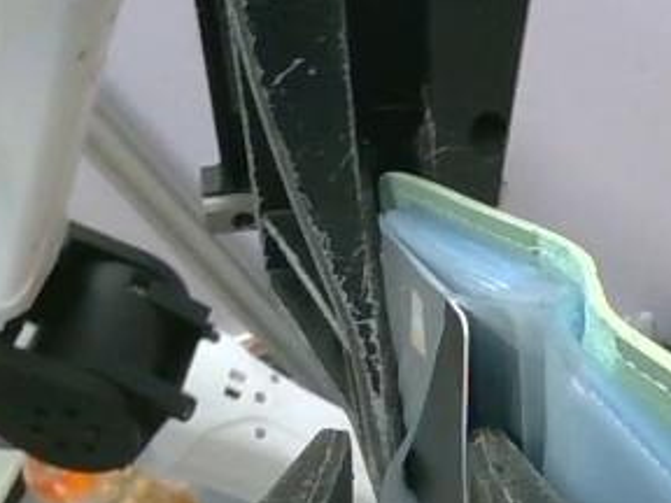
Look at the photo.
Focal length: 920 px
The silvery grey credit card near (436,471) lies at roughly 6.6 in from the camera.
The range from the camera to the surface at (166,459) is 16.8 in.
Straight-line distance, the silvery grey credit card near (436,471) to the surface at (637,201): 21.5 in.
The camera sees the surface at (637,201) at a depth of 26.3 in.
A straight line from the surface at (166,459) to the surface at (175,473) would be 0.5 in long.
